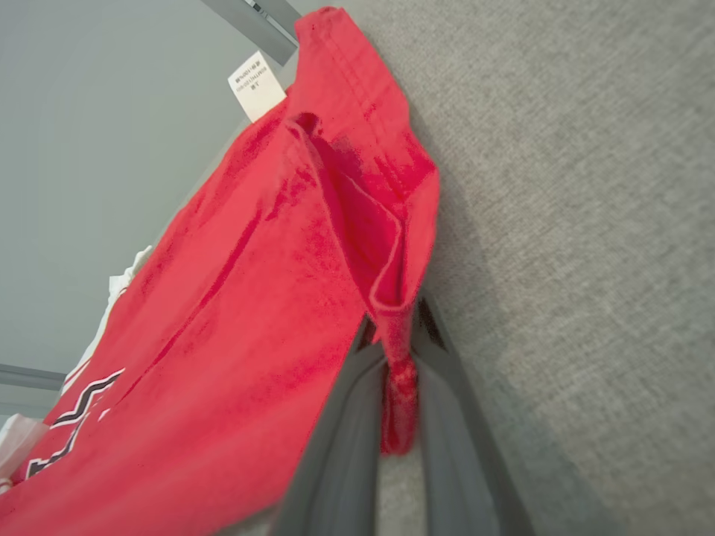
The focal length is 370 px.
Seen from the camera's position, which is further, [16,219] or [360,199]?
[16,219]

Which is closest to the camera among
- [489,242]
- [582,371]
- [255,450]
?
[582,371]

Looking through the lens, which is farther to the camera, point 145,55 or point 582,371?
point 145,55

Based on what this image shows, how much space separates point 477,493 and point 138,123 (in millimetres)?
704

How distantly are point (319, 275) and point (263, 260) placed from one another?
37mm

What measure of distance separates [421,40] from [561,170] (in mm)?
94

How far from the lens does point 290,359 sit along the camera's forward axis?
0.122m

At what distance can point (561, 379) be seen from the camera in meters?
0.074

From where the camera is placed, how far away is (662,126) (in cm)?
7.4

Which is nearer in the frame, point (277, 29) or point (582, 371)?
point (582, 371)

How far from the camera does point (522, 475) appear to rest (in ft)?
0.241

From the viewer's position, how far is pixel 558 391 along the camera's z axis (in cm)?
7.3

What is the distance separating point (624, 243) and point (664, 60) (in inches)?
1.81

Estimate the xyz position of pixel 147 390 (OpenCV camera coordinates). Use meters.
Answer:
(-0.102, 0.060, 0.186)

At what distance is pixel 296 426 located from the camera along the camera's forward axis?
0.356 feet

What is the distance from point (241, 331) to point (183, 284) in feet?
0.259

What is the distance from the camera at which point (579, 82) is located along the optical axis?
91 mm

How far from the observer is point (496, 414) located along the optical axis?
8.1 centimetres

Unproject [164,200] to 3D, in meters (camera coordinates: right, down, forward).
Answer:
(-0.354, -0.124, 0.703)

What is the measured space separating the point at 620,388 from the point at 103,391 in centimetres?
26.2

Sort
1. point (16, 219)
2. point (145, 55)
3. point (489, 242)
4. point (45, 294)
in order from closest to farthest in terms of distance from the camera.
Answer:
1. point (489, 242)
2. point (145, 55)
3. point (16, 219)
4. point (45, 294)

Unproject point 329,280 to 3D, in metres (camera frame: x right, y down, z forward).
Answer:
(-0.009, 0.004, 0.123)

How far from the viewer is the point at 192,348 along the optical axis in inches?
6.80
